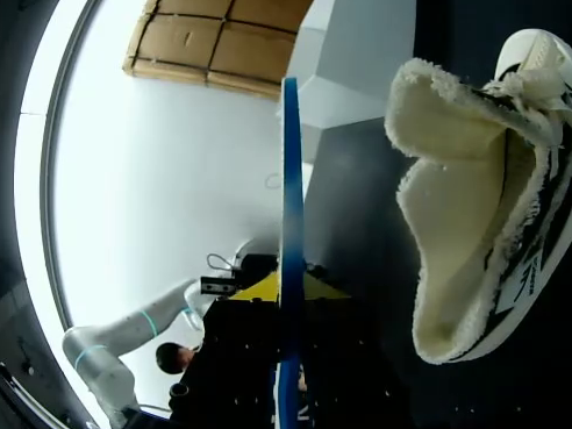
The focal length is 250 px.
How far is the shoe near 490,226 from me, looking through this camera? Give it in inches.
It's about 5.1 inches away.
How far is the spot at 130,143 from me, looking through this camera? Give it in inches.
It's about 52.1 inches away.
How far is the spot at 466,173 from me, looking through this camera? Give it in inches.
It's about 5.0 inches away.
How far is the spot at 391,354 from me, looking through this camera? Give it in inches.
It's about 9.3 inches away.
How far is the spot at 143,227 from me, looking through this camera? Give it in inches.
It's about 57.8 inches away.
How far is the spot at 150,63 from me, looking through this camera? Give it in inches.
It's about 43.7 inches away.
